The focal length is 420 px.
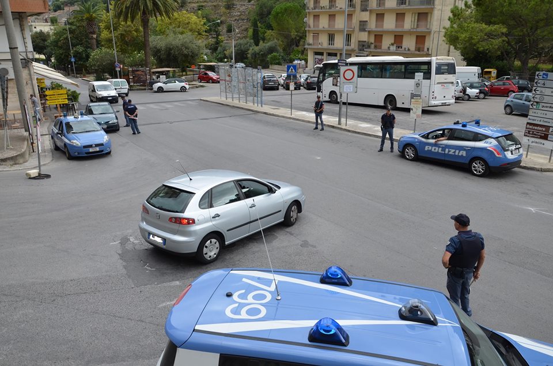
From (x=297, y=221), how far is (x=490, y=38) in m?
43.3

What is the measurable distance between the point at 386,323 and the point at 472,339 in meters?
0.74

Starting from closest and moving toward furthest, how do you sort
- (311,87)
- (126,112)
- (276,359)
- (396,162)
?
(276,359)
(396,162)
(126,112)
(311,87)

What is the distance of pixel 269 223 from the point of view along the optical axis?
882 cm

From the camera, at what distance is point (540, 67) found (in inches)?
1933

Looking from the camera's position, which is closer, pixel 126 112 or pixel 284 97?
pixel 126 112

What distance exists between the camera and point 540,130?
47.6 ft

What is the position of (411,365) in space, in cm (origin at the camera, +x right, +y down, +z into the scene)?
(87, 117, 272)

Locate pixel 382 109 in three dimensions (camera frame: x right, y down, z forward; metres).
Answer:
(7.35, -5.13, 29.41)

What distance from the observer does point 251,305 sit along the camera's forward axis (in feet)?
11.0

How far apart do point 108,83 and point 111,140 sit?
17.1 meters

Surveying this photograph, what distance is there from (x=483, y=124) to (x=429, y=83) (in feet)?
15.8

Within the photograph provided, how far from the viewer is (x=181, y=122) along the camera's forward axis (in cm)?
2416

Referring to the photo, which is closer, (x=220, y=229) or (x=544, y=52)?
(x=220, y=229)

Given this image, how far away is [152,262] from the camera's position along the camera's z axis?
7898 millimetres

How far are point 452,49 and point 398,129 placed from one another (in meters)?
45.4

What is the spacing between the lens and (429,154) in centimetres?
1467

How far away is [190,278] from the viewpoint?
726 centimetres

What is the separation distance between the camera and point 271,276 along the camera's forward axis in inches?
154

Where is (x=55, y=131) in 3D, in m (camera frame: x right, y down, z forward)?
(-9.30, -2.15, 17.75)

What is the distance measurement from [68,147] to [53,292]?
10.7m

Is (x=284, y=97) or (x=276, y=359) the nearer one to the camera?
(x=276, y=359)

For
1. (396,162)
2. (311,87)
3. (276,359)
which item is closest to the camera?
(276,359)
